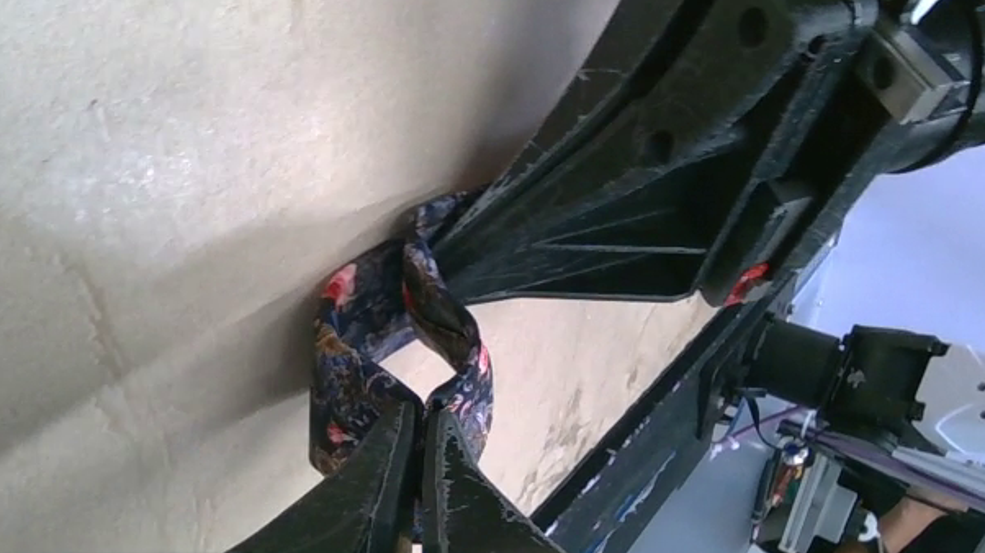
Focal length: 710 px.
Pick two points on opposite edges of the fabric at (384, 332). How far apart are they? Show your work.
Physical span ≈ 3.9 cm
Endpoints: (315, 337), (477, 327)
Span in the image = √((477 − 315)² + (337 − 327)²) = 162 px
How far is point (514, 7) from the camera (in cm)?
21.1
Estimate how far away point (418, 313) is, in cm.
19.6
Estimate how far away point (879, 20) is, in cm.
13.8
